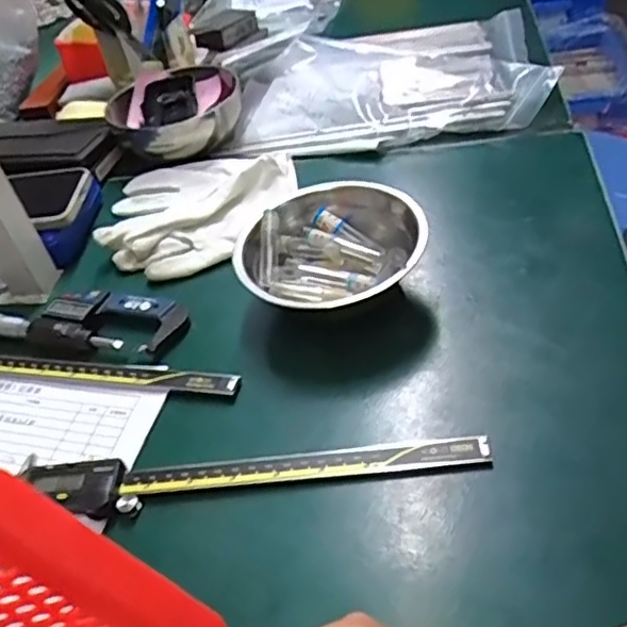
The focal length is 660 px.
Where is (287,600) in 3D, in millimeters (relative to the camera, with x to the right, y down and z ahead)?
(-13, 142, 328)

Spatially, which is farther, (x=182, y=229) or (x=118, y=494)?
(x=182, y=229)

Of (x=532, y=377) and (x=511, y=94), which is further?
(x=511, y=94)

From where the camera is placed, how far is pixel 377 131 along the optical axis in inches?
24.09

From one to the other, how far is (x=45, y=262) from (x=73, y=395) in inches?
5.72

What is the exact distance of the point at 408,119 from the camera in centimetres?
62.3

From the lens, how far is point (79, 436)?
1.394 feet

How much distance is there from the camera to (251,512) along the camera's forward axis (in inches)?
14.40

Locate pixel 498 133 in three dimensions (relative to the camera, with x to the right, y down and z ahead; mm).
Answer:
(164, -160, 590)

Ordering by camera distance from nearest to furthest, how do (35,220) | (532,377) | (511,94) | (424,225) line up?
1. (532,377)
2. (424,225)
3. (35,220)
4. (511,94)

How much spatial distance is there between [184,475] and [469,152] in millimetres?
371

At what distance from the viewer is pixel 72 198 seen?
556mm

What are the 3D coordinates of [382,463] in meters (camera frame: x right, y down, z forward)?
(0.038, 0.082, 0.365)

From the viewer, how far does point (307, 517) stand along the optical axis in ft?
1.160

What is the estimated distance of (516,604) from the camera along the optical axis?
1.040 feet

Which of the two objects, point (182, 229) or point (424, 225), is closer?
point (424, 225)

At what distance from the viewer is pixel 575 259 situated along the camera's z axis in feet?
1.491

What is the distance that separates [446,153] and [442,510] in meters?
0.351

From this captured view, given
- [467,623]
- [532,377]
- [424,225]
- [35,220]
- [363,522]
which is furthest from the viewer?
[35,220]

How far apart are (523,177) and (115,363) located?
0.339 m

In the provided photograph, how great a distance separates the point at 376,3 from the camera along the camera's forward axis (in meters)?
0.973

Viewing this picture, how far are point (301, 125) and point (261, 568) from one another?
44.5 centimetres

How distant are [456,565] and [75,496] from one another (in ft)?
0.696
